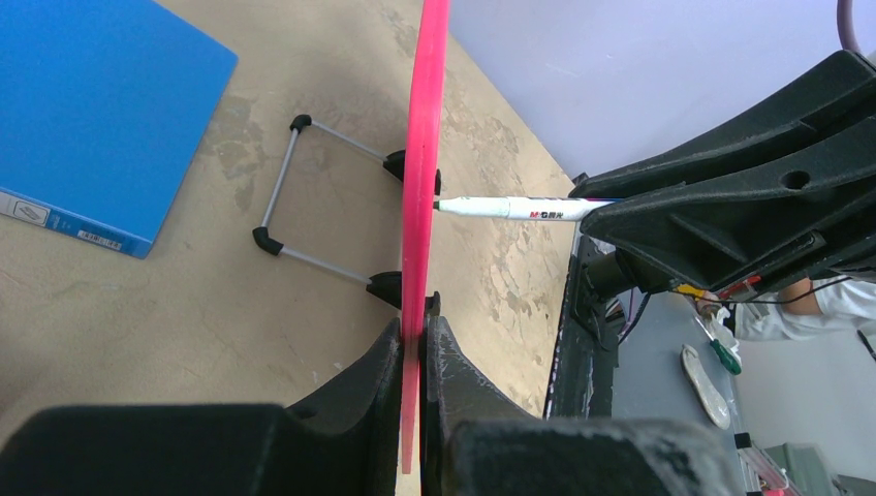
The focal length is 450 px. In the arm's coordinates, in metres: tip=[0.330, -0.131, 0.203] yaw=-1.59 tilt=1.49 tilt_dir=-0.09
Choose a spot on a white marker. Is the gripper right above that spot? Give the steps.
White marker: pixel (509, 207)
Going straight down, the gripper lands at: (224, 439)
Offset right in the image ≈ 0.030 m
Offset up in the image ≈ 0.059 m
Image right, in the arm's axes = (cos(yaw), sin(yaw)) = (cos(-1.59), sin(-1.59)) = (-0.019, -1.000)
Image up, in the arm's axes = (-sin(yaw), cos(yaw)) = (1.000, -0.019)
Move = offset right × image right + offset up × image up = 0.030 × (-0.019, -1.000) + 0.059 × (1.000, -0.019) = (0.058, -0.031) m
New position = tip + move = (0.330, -0.131) + (0.058, -0.031) = (0.388, -0.162) m
Distance to move = √(0.058² + (-0.031)²) = 0.066 m
Lined up (within 0.02 m)? 0.066 ≥ 0.02, so no
